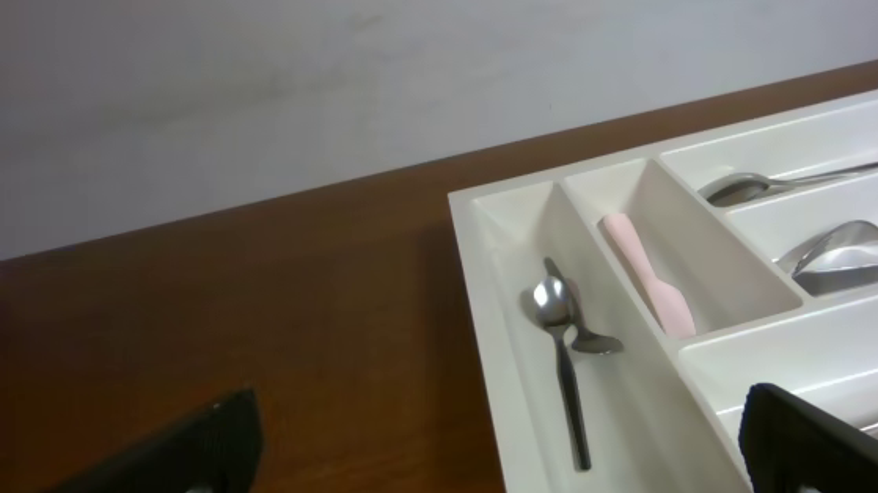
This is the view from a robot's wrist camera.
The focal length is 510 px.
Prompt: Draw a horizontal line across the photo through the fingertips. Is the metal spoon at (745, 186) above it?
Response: Yes

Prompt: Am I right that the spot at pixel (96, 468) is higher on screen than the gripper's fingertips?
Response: No

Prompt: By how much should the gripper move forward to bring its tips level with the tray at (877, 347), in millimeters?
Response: 148 millimeters

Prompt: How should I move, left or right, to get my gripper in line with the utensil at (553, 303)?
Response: Right

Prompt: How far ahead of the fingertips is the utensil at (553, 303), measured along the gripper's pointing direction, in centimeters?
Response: 21.7 centimeters

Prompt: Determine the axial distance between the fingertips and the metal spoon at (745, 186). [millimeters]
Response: 340 millimeters

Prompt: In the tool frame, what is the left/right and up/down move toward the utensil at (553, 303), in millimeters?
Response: 34 millimeters to the right; 121 millimeters down

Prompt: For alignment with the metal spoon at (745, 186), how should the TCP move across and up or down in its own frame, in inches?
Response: 8.2 inches to the right; 3.3 inches down

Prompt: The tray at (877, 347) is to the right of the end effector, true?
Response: Yes

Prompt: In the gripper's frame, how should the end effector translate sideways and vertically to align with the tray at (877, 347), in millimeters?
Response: 202 millimeters to the right; 103 millimeters down

